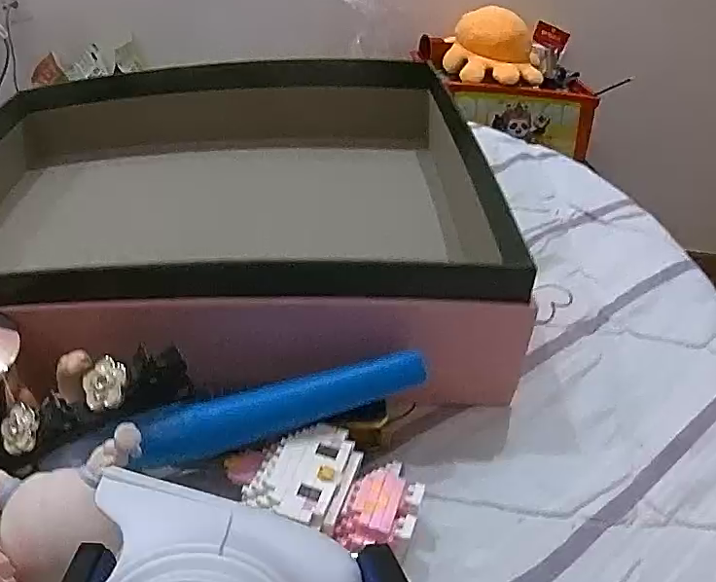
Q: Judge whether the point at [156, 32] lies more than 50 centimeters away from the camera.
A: yes
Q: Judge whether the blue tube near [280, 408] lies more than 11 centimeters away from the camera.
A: yes
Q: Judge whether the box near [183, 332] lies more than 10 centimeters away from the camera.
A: yes
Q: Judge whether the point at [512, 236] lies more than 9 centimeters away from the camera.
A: yes
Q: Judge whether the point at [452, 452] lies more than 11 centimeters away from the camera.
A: yes
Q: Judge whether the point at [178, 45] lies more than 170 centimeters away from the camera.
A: no
